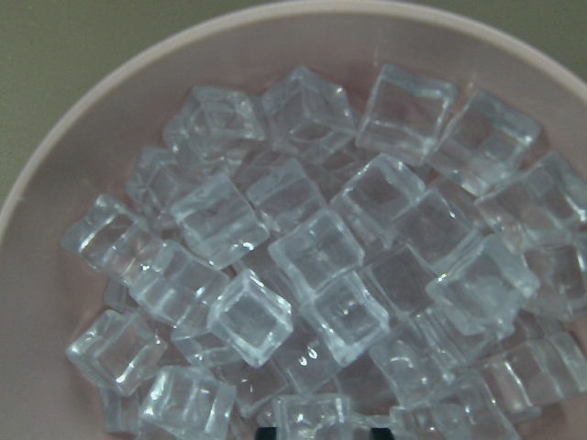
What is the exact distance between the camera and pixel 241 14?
0.108m

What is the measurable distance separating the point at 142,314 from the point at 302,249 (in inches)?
2.47

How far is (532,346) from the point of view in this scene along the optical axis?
0.149 m

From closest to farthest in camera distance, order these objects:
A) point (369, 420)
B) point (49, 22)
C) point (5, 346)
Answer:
point (5, 346) < point (369, 420) < point (49, 22)

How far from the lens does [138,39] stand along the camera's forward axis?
0.206 m

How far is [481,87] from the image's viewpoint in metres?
0.130

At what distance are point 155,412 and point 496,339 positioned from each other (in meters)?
0.123

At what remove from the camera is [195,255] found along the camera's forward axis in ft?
0.498

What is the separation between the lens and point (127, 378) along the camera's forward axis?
0.499 ft

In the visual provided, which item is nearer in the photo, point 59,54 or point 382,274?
point 382,274

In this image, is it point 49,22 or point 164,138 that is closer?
point 164,138

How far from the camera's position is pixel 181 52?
0.374 ft

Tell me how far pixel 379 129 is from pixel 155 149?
76 millimetres

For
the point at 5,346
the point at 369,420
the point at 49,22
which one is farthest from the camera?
the point at 49,22

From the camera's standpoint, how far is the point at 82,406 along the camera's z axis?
0.491 feet

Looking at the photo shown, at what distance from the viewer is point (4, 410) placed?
0.125 meters

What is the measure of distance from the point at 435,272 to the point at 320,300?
4.1cm

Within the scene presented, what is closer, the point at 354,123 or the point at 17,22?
the point at 354,123

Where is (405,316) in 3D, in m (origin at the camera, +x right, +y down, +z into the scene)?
(0.040, 0.033, 0.151)

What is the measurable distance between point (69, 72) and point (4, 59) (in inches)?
1.37

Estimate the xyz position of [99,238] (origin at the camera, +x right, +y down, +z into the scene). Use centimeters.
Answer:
(-6.6, 0.6, 14.5)

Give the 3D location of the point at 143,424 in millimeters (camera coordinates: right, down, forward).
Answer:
(-54, 73, 154)

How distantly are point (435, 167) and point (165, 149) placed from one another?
0.092m
